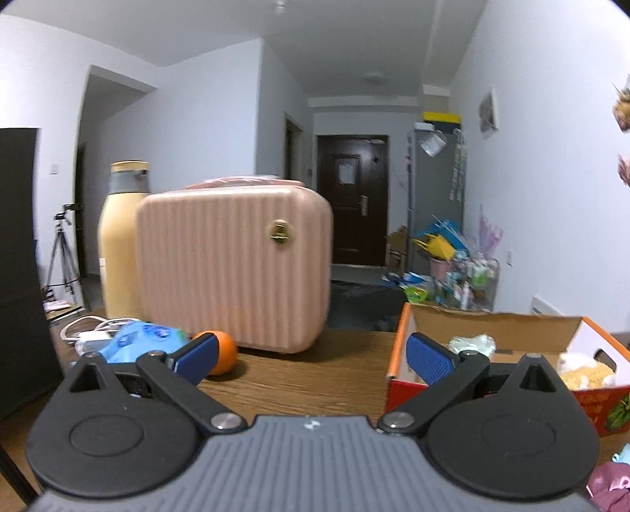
> what is distance of the spot at pixel <367, 100> to the camera
4.02 meters
> The spot at pixel <431, 414> is how far from the camera?
0.06 meters
> Farther one, the spot at pixel <448, 298> or the spot at pixel <227, 156>?
the spot at pixel <227, 156>
> Is the separation between the spot at pixel <469, 201> and the camera under 4 meters? Yes or no?
yes
> How much more remote from the camera is the spot at pixel <174, 55> than the spot at pixel <120, 52>?
0.43 meters
